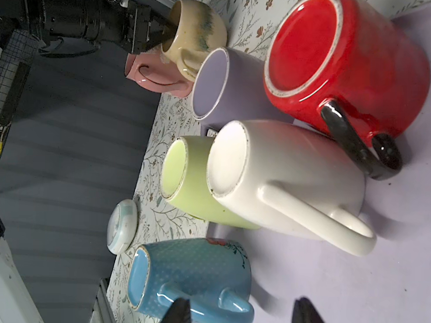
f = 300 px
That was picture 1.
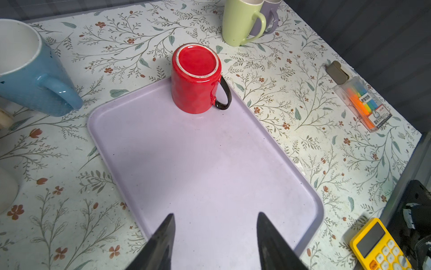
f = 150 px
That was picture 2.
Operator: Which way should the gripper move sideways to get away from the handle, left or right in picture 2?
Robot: Right.
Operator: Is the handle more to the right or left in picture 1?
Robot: Right.
